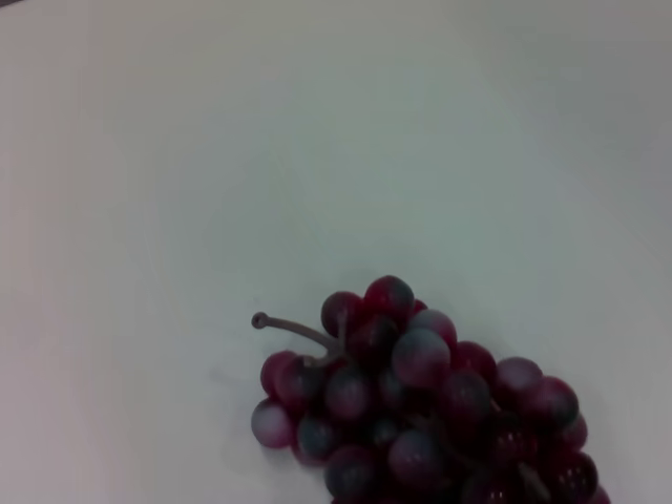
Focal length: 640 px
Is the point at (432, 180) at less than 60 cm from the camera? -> yes
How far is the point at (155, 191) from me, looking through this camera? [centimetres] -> 29.7 cm
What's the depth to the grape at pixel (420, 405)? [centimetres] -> 20.3 cm
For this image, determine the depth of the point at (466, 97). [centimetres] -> 31.0 cm
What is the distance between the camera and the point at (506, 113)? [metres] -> 0.304 m
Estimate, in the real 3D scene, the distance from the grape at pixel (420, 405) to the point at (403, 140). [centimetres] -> 14.1 cm
